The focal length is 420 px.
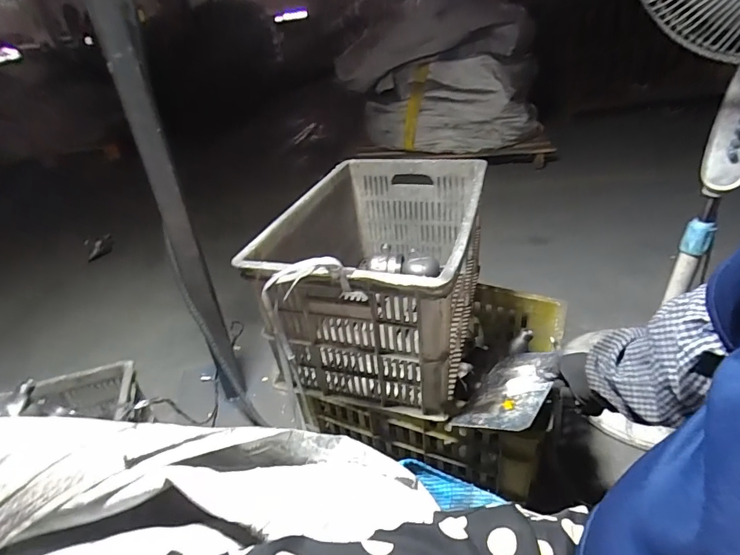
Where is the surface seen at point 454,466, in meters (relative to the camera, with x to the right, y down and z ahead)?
(0.156, 0.350, 0.781)

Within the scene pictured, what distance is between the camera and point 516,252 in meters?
1.736

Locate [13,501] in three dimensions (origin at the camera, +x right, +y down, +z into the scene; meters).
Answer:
(-0.337, 0.212, 0.397)

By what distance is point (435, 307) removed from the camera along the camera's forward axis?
22.12 inches

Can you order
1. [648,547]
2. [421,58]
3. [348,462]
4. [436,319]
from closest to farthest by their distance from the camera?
[648,547] < [348,462] < [436,319] < [421,58]

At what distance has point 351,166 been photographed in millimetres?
962

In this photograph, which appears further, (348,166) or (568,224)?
(568,224)

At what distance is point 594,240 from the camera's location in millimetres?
1799

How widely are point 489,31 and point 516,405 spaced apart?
2280 millimetres

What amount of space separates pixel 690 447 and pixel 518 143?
2598 millimetres

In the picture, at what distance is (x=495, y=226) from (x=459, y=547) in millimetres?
1591

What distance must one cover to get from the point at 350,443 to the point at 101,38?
0.729m

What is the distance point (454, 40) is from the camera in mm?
2398

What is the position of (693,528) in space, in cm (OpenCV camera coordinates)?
(13.5, 10.5, 17.5)

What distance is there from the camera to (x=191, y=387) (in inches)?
46.89

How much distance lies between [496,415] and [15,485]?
0.571 m

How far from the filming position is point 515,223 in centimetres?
183.8

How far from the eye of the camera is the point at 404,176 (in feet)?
3.168

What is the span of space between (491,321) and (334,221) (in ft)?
1.563

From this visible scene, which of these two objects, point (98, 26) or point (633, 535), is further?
point (98, 26)

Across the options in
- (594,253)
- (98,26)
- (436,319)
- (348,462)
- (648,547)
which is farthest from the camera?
(594,253)

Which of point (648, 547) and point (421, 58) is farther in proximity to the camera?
point (421, 58)

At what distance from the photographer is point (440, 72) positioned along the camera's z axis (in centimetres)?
226.7
